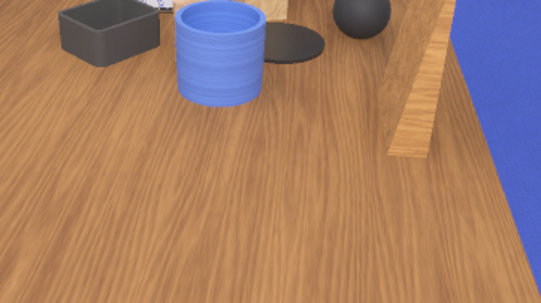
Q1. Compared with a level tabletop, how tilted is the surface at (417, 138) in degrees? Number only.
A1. 90

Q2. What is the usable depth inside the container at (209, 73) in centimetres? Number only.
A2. 6.3

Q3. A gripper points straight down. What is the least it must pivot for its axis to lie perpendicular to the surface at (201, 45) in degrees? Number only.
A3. 90

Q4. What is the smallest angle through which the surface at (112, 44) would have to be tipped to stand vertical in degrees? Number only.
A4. 0

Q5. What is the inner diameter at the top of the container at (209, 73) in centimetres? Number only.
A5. 6.7

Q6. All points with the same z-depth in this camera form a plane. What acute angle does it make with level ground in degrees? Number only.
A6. 57

